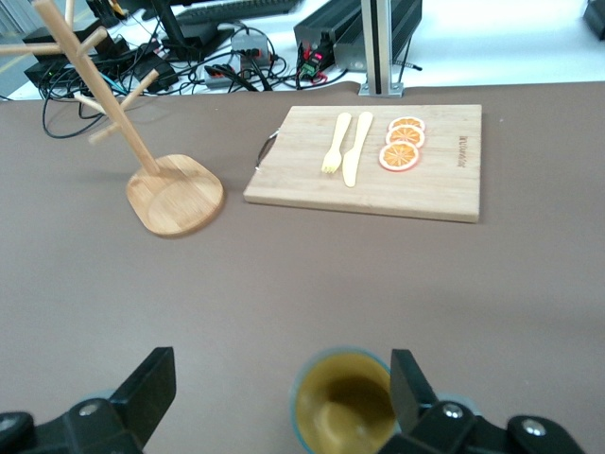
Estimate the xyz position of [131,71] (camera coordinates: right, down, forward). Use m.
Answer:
(-0.485, -0.445, 1.014)

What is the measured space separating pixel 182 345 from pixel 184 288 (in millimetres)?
81

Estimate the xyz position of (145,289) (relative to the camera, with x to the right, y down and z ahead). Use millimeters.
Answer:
(-219, 80, 498)

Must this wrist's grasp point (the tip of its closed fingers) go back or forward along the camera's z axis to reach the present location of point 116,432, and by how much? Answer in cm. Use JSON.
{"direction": "back", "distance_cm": 7.6}

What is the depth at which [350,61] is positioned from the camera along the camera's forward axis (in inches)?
30.18

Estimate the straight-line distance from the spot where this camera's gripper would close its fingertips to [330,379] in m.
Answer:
0.149

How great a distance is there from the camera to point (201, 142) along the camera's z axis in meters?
0.706

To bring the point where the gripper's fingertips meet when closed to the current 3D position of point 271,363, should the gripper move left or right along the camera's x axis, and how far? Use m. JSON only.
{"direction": "left", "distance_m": 0.026}

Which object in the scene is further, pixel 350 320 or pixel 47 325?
pixel 47 325

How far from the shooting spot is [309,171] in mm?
558

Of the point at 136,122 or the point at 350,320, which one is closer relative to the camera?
the point at 350,320

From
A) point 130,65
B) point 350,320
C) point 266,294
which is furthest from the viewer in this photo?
point 130,65

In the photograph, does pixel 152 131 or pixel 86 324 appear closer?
pixel 86 324

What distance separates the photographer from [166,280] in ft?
1.640

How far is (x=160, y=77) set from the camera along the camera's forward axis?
0.925 m

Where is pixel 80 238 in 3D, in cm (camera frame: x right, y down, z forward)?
(-36.8, 1.3, 59.5)

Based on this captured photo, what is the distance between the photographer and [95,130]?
834 mm

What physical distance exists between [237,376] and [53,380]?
0.770 feet

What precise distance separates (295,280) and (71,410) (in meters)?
0.358

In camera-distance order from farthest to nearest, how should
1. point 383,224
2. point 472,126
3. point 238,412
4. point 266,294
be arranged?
point 472,126 → point 383,224 → point 266,294 → point 238,412

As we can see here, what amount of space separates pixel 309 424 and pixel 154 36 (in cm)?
118.5

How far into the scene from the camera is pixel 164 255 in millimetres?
532

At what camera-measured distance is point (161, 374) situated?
0.447 feet

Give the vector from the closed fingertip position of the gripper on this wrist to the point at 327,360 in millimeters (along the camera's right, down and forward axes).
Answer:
(28, 39, 122)

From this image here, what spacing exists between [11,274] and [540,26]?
1.078 meters

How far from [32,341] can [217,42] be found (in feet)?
2.926

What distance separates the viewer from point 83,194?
676mm
